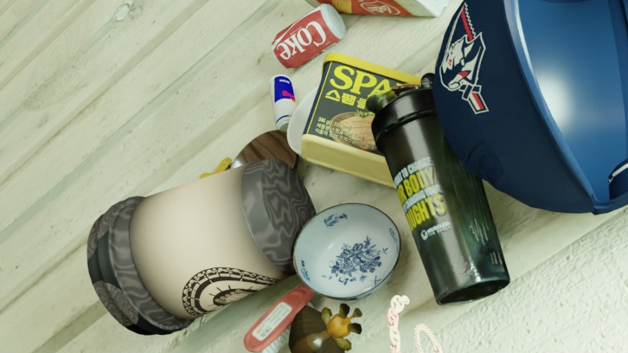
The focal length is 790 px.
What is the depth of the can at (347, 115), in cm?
87.1
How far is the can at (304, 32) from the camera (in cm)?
108.2
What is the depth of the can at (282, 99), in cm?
106.3
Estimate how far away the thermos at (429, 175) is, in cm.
76.2
